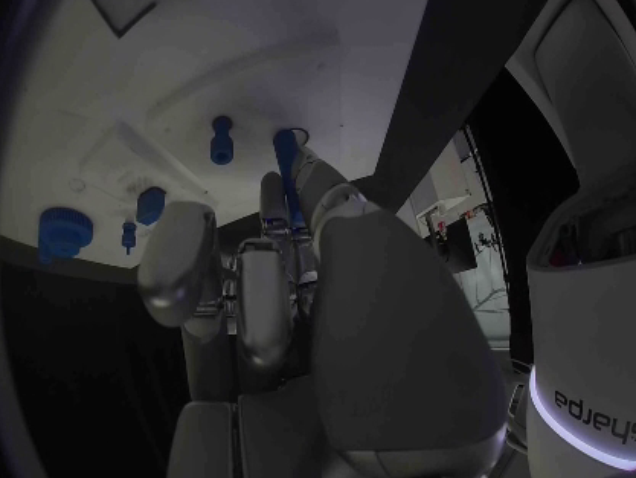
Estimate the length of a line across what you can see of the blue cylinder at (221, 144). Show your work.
Real span ≈ 2.3 cm
Opposite edges: (221, 116), (221, 164)
Span in pixels = 164 - 116 = 48 px
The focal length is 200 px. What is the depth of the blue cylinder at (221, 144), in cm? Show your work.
Depth = focal length · real span / span in pixels = 200 · 2.3 / 48 = 9.6 cm
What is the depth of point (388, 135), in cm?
18.3
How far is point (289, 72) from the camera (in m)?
0.09
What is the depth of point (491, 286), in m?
3.00
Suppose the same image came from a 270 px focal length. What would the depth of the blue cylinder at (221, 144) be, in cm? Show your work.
Depth = focal length · real span / span in pixels = 270 · 2.3 / 48 = 12.9 cm
